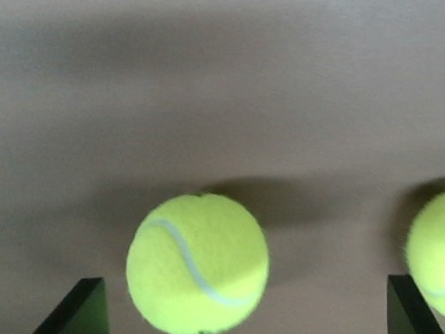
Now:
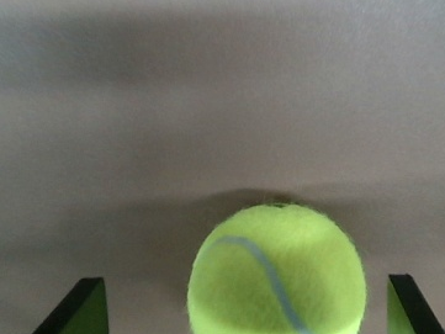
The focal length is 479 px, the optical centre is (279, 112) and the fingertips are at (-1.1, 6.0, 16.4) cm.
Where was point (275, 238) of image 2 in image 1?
[188, 220]
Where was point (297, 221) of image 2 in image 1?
[208, 206]
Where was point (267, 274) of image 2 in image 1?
[181, 249]
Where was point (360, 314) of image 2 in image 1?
[263, 279]
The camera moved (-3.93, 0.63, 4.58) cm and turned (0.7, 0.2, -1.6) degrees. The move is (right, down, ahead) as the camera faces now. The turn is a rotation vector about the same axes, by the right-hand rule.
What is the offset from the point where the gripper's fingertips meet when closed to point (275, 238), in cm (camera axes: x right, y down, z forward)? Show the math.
In image 1: (188, 220)
Lens distortion: small
Corrected for the turn = (188, 220) rotated by (-0.7, -0.2, 1.6) degrees = (183, 224)
Shift in x = 183 - 275 = -92 px
Pixels from centre = 183 - 279 = -96 px
Depth = (focal length × move right - pixels from centre × move ahead) / shift = (479 × (-3.93) - (-96) × 4.58) / (-92) = (-1882.47 - (-439.68)) / (-92) = -1442.79 / (-92) = 15.7 cm
Right of the camera = (x - centre x) × depth / focal length = (275 - 279) × 15.7 / 479 = -0.1 cm
Down from the camera = (y - centre y) × depth / focal length = (238 - 112) × 15.7 / 479 = 4.1 cm
Offset = (right, down, depth) - fingertips = (-0.1, 4.1, 15.7) - (-1.1, 6.0, 16.4) = (1.0, -1.9, -0.7) cm
Would closing now pinch that exact spot? no
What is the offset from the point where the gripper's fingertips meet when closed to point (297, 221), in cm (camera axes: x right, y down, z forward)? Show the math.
In image 1: (208, 206)
Lens distortion: small
Corrected for the turn = (208, 206) rotated by (-0.7, -0.2, 1.6) degrees = (203, 210)
Shift in x = 203 - 297 = -94 px
Pixels from centre = 203 - 279 = -76 px
Depth = (focal length × move right - pixels from centre × move ahead) / shift = (479 × (-3.93) - (-76) × 4.58) / (-94) = (-1882.47 - (-348.08)) / (-94) = -1534.39 / (-94) = 16.3 cm
Right of the camera = (x - centre x) × depth / focal length = (297 - 279) × 16.3 / 479 = 0.6 cm
Down from the camera = (y - centre y) × depth / focal length = (221 - 112) × 16.3 / 479 = 3.7 cm
Offset = (right, down, depth) - fingertips = (0.6, 3.7, 16.3) - (-1.1, 6.0, 16.4) = (1.7, -2.3, -0.1) cm
Would closing now pinch that exact spot? no
